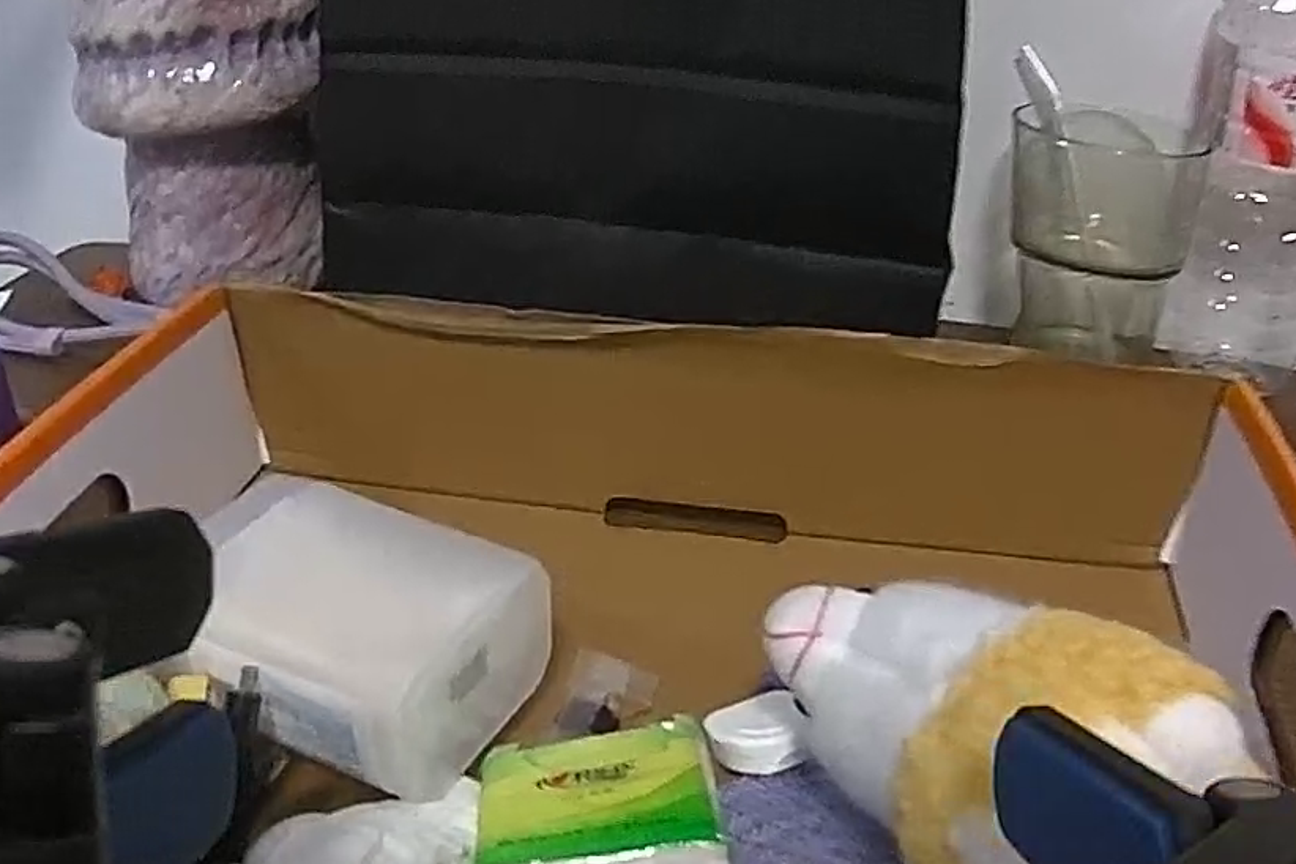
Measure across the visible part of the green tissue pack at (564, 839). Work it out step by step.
Real span ≈ 4.8 cm
Opposite edges: (474, 854), (719, 815)
Span in the image = √((719 - 474)² + (854 - 815)²) = 248 px
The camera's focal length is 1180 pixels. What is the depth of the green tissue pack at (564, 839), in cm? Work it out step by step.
Depth = focal length × real span / span in the image = 1180 × 4.8 / 248 = 22.8 cm
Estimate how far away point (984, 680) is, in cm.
18.8
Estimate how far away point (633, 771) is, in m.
0.239
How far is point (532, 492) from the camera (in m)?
0.390
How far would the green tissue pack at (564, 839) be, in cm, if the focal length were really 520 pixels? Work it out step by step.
Depth = focal length × real span / span in the image = 520 × 4.8 / 248 = 10.1 cm
